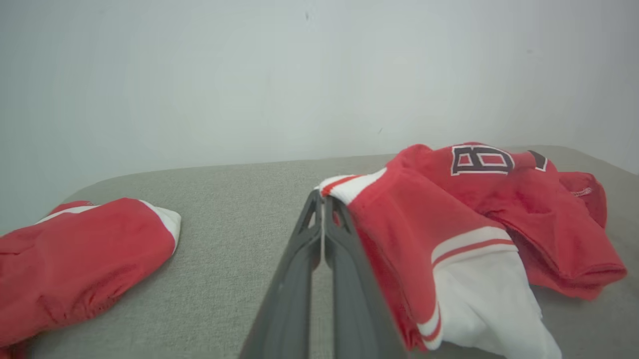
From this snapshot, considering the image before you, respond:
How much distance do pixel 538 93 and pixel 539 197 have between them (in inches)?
26.71

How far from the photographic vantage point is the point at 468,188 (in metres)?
0.204

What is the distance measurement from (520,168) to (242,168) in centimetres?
39.0

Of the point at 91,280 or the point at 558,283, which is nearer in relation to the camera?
the point at 91,280

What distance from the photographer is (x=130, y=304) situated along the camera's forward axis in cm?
19.8

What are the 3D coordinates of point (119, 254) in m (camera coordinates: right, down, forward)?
(-0.173, 0.055, 0.201)

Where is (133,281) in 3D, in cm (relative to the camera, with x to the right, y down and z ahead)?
(-15.5, 7.5, 19.3)

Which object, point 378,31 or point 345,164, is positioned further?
point 378,31

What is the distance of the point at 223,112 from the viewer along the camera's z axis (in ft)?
1.774

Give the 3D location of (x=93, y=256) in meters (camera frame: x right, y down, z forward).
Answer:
(-0.188, 0.054, 0.192)

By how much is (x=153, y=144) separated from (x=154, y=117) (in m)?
0.064

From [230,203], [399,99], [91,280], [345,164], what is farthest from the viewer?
[399,99]

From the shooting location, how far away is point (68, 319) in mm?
164

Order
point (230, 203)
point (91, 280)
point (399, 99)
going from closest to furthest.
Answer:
point (91, 280)
point (230, 203)
point (399, 99)

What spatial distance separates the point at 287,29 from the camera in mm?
485

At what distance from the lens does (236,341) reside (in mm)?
179

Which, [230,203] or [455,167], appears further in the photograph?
[230,203]

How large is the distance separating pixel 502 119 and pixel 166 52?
0.864 m

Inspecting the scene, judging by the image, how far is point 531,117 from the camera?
692 mm

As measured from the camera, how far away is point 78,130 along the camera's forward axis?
497mm

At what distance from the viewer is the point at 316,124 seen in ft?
1.945

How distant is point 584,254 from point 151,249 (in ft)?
1.254

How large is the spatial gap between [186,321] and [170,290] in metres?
0.037
